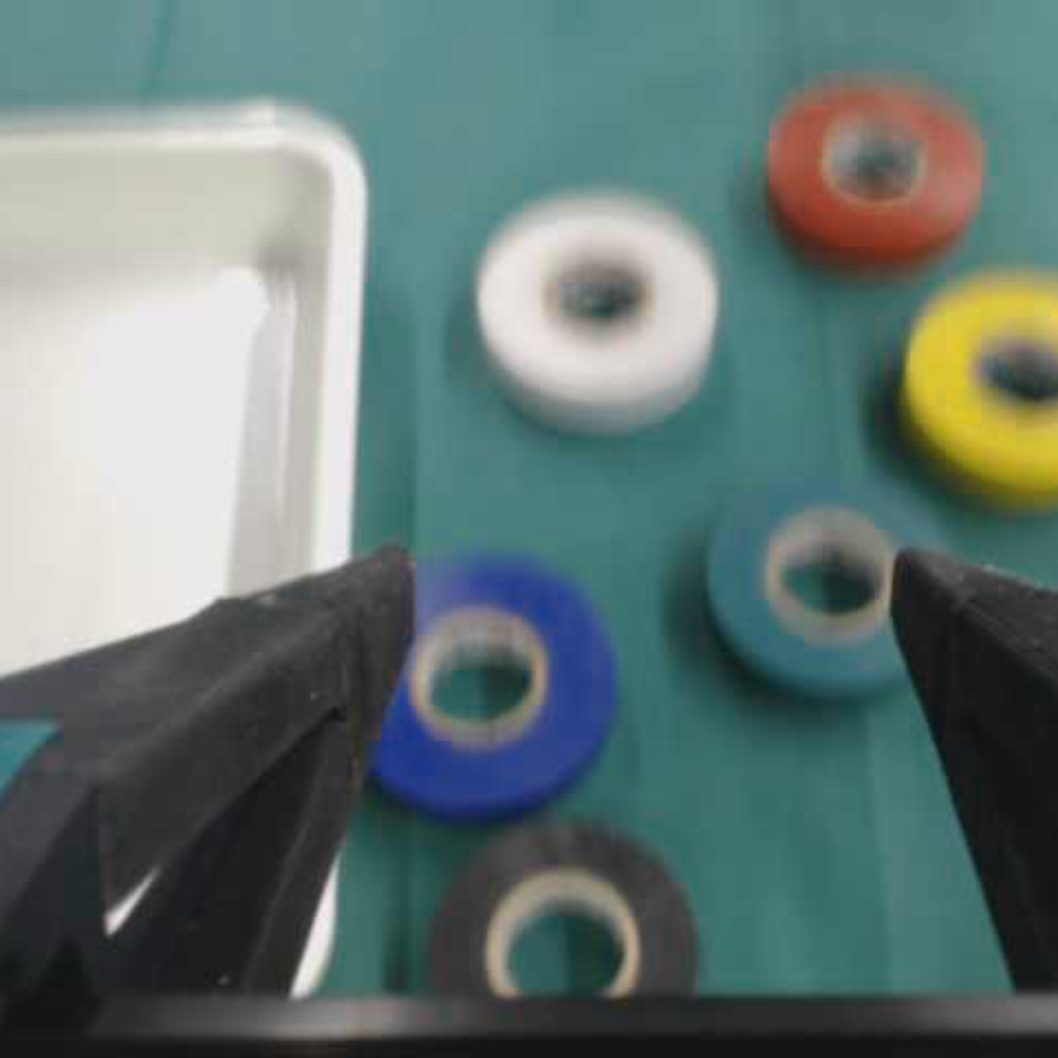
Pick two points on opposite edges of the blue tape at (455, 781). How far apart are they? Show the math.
Real size ≈ 7.4 cm
Edges: (474, 817), (535, 564)
Size in pixels = √((535 − 474)² + (817 − 564)²) = 260 px
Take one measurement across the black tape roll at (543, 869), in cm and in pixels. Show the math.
Real size ≈ 6.2 cm
Edges: (439, 909), (688, 909)
Size in pixels = 688 − 439 = 249 px
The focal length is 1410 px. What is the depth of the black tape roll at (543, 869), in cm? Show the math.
Distance = focal length × real size ÷ size in pixels = 1410 × 6.2 ÷ 249 = 35.1 cm
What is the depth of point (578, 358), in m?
0.43
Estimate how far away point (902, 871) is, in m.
0.38
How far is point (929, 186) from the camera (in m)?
0.48
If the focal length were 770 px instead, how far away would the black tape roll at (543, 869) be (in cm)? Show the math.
Distance = focal length × real size ÷ size in pixels = 770 × 6.2 ÷ 249 = 19.2 cm
